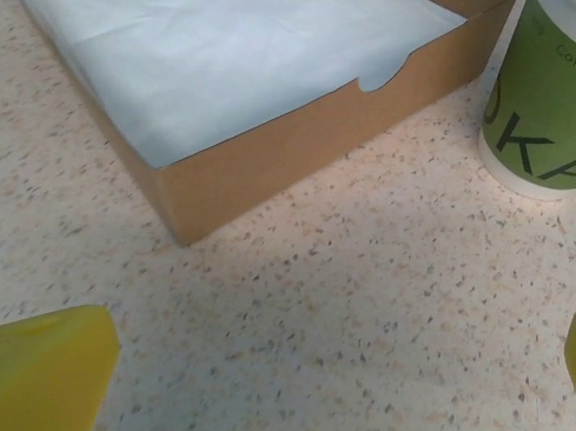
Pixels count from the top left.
[request] Is the napkin box located at [310, 136] sitting left or right of the fingertips?
[reply] Hmm, left.
[request] Tell me the along-axis distance from the gripper's tips to the napkin box located at [310, 136]. Round it.
[reply] Roughly 12 cm.
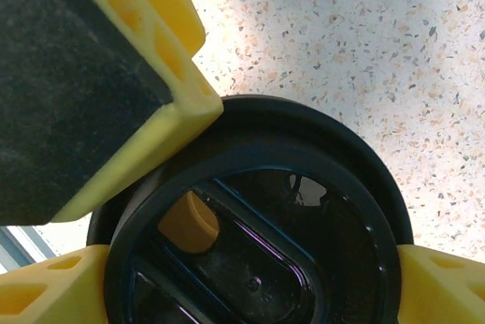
[request] Is the lid located at [321, 180] sitting left or right of the fingertips?
[reply] Hmm, right.
